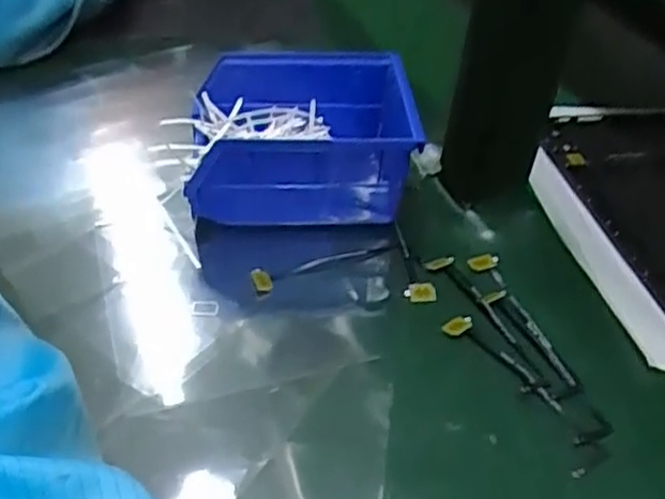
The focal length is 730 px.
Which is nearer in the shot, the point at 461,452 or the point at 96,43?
the point at 461,452

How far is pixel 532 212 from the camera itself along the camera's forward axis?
46.3cm

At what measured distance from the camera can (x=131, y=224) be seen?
1031mm

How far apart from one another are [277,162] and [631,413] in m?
0.224

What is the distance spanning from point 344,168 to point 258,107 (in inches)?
3.75

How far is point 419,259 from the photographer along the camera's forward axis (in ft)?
1.413

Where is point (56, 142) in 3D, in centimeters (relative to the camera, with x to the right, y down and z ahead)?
(-23.7, -9.2, 61.3)

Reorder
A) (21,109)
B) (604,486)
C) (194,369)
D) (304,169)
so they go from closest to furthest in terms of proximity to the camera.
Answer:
(604,486)
(194,369)
(304,169)
(21,109)

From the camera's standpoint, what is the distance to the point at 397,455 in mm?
343

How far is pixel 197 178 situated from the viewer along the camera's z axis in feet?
1.366

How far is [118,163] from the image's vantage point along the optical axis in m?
0.862

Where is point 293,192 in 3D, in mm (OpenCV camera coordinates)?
(-23, -34, 435)

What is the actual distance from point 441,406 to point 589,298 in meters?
0.118

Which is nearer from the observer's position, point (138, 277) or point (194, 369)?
point (194, 369)

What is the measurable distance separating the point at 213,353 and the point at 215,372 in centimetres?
1.6

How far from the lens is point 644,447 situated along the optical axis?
353mm

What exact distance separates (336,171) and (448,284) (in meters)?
0.092

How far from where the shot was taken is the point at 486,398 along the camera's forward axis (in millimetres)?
371

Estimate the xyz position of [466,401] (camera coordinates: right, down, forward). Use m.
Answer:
(0.067, 0.076, 0.369)

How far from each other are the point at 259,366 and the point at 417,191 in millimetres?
176

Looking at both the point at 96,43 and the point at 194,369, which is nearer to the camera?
the point at 194,369

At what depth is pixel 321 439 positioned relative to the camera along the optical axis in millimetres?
350

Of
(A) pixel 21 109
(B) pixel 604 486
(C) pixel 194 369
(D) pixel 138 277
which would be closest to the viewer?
(B) pixel 604 486
